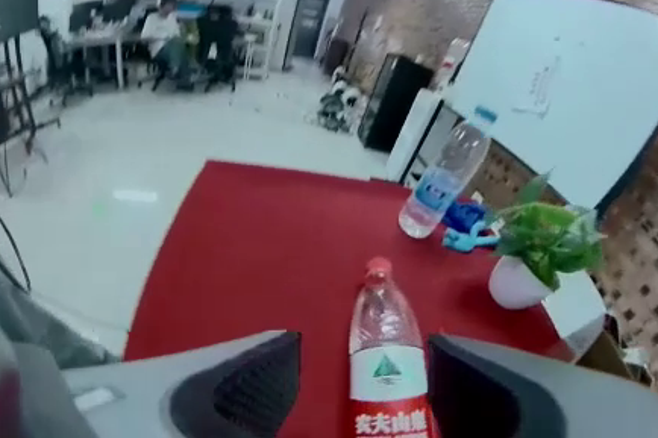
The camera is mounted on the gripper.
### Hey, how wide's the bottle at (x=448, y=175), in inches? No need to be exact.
2 inches

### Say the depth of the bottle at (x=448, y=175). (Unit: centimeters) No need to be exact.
31 centimeters

